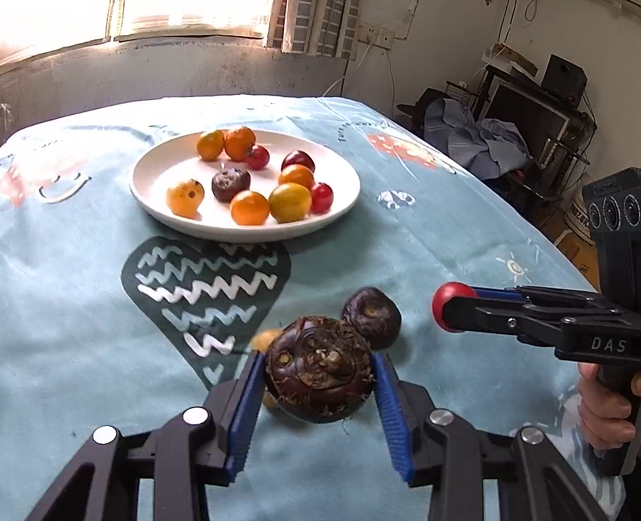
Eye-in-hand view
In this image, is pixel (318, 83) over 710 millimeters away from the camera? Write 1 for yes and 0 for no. 1
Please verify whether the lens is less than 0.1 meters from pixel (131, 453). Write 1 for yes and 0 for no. 1
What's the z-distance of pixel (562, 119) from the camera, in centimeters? 99.5
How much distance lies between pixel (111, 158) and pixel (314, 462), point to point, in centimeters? 40.6
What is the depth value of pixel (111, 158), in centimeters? 32.6
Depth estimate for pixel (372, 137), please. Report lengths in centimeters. 54.0
